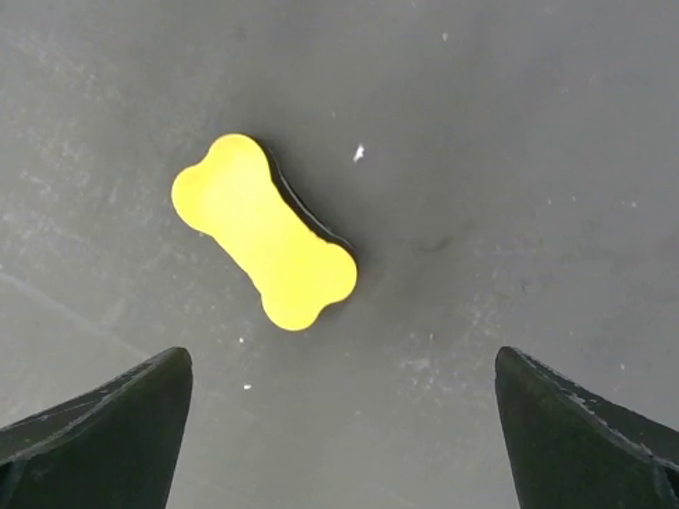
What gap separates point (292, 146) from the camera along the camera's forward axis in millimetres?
214

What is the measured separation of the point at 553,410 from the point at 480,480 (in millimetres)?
149

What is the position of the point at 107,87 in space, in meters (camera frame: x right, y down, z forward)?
(-0.088, -0.063, 0.214)

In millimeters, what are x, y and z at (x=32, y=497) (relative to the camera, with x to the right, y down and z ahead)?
(-41, 32, 71)

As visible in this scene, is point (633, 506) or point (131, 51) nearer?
point (633, 506)

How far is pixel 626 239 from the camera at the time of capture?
0.213 meters

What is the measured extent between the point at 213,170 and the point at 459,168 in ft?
0.301

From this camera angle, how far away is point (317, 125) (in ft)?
0.696

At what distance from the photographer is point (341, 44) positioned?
8.13 inches

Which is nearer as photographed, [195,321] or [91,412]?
[91,412]

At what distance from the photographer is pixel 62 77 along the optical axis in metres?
0.214

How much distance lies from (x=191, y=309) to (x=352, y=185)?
83mm

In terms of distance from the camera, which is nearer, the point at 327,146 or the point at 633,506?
the point at 633,506

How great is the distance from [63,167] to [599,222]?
0.211 metres

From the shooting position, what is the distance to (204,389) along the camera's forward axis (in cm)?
23.4

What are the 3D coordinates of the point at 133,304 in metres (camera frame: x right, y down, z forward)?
(-0.085, 0.021, 0.229)

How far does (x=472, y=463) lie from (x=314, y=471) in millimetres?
69

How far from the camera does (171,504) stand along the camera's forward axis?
24.4 cm

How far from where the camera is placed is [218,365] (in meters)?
0.231

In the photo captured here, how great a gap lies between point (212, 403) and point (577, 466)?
0.571 feet

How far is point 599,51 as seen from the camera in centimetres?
20.2
